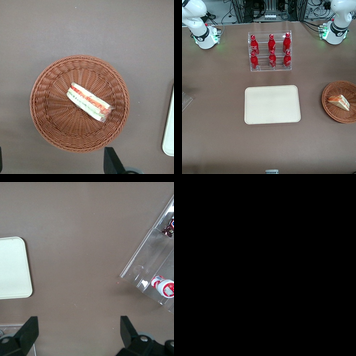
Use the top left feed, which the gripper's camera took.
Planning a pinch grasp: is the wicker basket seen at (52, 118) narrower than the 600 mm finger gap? yes
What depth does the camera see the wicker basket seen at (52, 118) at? 0.567 m
